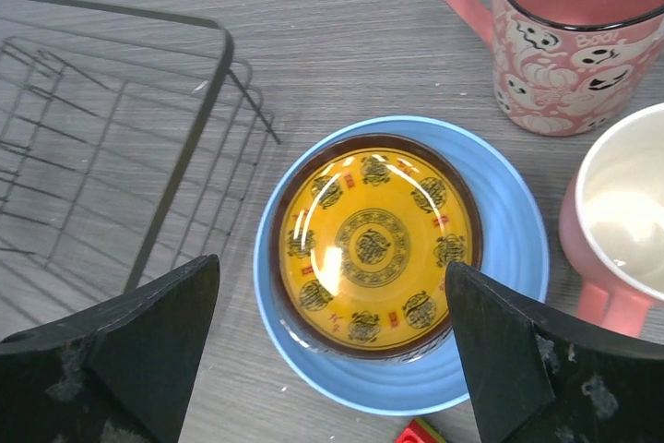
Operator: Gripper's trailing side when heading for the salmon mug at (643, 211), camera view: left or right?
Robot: left
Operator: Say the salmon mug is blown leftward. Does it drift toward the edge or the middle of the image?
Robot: the middle
